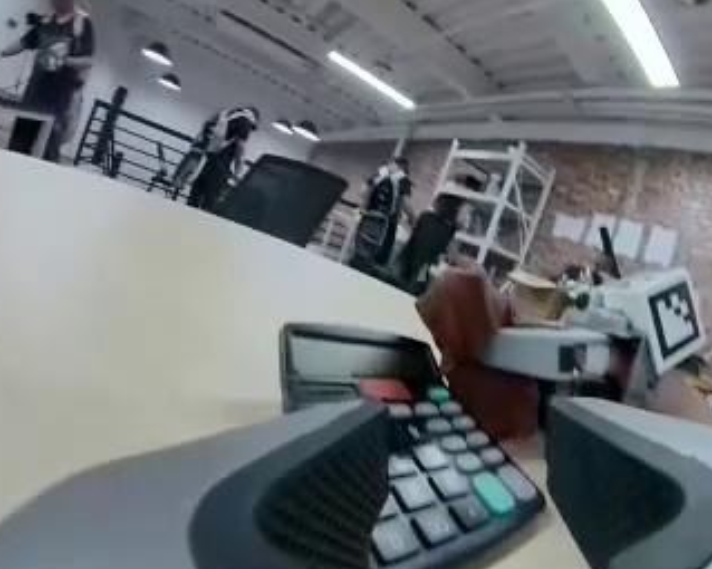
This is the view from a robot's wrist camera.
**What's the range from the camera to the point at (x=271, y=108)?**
17.9ft.

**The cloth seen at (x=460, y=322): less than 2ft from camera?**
Yep.

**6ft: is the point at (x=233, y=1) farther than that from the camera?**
Yep.

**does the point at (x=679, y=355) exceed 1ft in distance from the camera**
Nope.

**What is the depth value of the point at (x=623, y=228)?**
7.0ft.

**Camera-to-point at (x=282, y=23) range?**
12.7ft.

